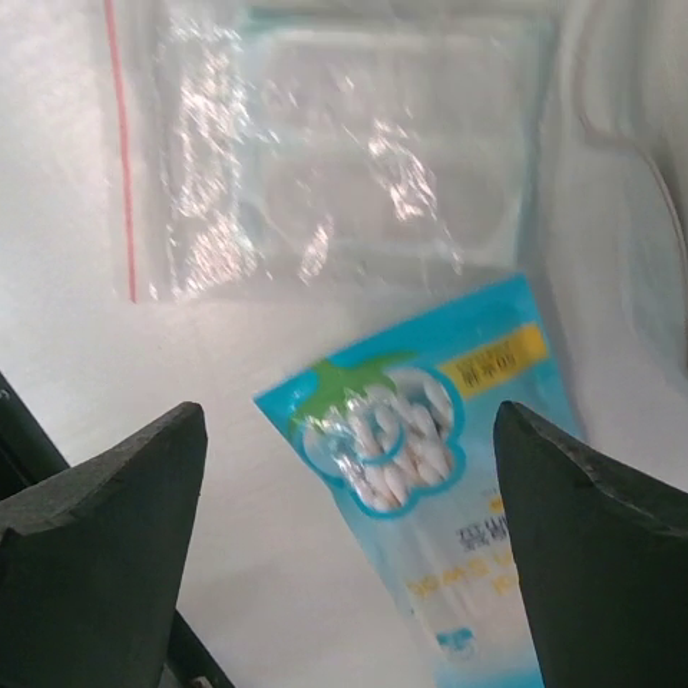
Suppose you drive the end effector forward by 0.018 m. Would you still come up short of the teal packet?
yes
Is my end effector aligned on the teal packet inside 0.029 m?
no
